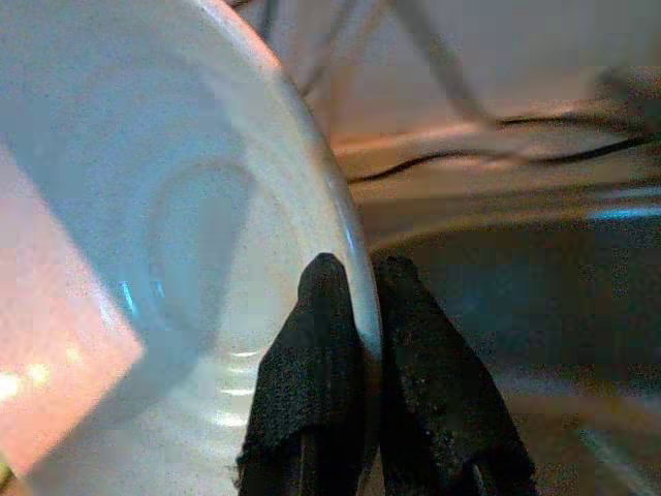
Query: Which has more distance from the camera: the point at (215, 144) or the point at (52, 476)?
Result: the point at (52, 476)
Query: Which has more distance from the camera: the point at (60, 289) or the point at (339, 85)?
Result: the point at (339, 85)
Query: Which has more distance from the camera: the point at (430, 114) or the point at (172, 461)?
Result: the point at (430, 114)
